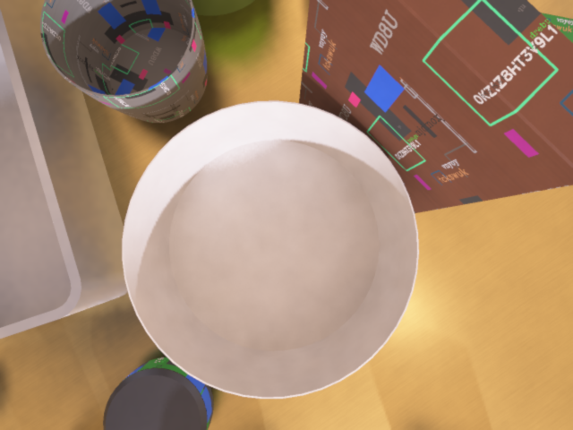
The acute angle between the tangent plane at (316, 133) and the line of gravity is 3°.
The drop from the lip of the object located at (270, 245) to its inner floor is 3 inches.
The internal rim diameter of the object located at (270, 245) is 8 inches.
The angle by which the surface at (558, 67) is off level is 0°.
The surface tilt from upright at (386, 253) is 3°.
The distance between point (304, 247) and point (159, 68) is 9 inches.
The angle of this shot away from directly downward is 4°.
